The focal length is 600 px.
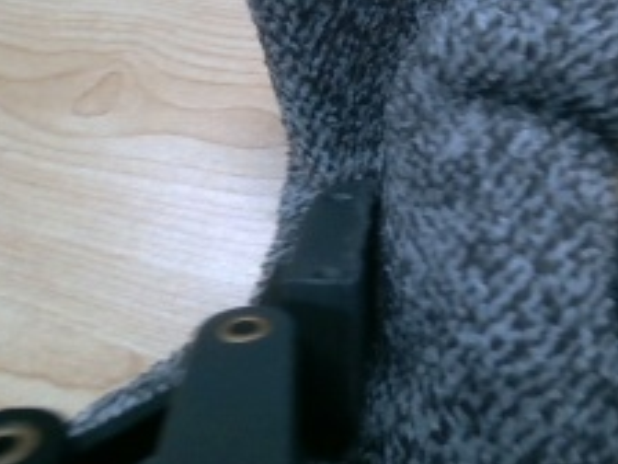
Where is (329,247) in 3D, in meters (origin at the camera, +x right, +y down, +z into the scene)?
(0.003, 0.002, 0.079)

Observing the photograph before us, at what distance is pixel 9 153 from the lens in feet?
0.549

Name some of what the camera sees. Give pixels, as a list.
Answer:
- grey sock (492, 142)

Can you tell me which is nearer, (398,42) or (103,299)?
(398,42)

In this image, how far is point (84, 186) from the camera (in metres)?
0.155

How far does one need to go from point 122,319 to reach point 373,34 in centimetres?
8.2

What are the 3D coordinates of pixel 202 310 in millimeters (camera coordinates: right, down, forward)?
(-21, 16, 131)

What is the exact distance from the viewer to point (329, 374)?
0.073 metres

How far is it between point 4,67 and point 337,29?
12.7 cm

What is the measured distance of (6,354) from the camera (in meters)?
0.143

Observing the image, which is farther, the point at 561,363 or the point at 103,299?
the point at 103,299

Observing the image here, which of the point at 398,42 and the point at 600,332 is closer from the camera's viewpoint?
the point at 600,332

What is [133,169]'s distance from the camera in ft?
0.498

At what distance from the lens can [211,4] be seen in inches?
6.56

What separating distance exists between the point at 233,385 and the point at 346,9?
2.27 inches

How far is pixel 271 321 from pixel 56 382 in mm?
82

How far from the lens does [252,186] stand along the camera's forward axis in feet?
0.456

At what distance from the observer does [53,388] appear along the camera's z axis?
13.5 cm
